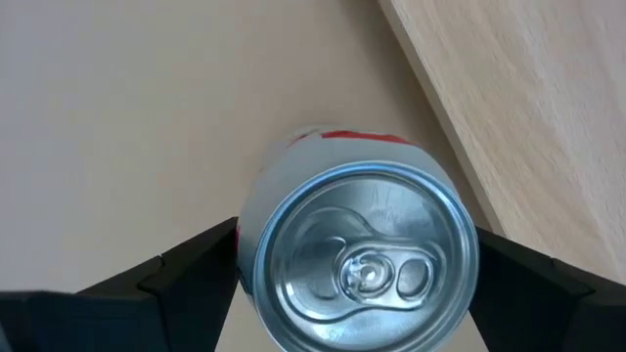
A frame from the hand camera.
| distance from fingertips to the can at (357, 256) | 2.9 cm |
